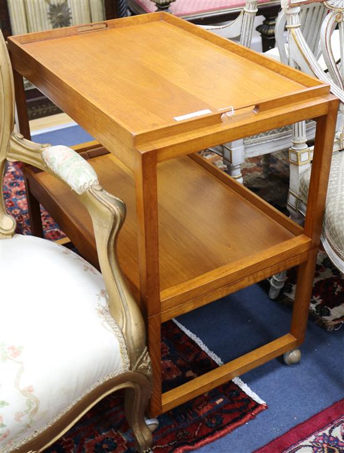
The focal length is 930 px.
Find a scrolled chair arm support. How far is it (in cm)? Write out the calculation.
Location: (102, 228)
Opposite edges: (20, 134), (147, 372)
Span in pixels = sqrt((147 - 20)^2 + (372 - 134)^2) = 270 px
Physical span: about 47.6 cm
Distance from the camera = focal length * physical span / span in pixels = 930 * 47.6 / 270 = 164.0 cm
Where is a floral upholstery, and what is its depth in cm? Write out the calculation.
Location: (70, 167)
Opposite edges: (45, 148), (91, 184)
Span in pixels = sqrt((91 - 45)^2 + (184 - 148)^2) = 58 px
Physical span: about 10.4 cm
Distance from the camera = focal length * physical span / span in pixels = 930 * 10.4 / 58 = 166.8 cm
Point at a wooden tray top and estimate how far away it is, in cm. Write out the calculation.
Location: (152, 75)
Opposite edges: (14, 65), (327, 88)
Span in pixels = sqrt((327 - 14)^2 + (88 - 65)^2) = 314 px
Physical span: about 61.1 cm
Distance from the camera = focal length * physical span / span in pixels = 930 * 61.1 / 314 = 181.0 cm
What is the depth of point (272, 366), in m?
2.008
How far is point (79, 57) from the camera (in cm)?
188.5
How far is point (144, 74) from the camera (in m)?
1.814
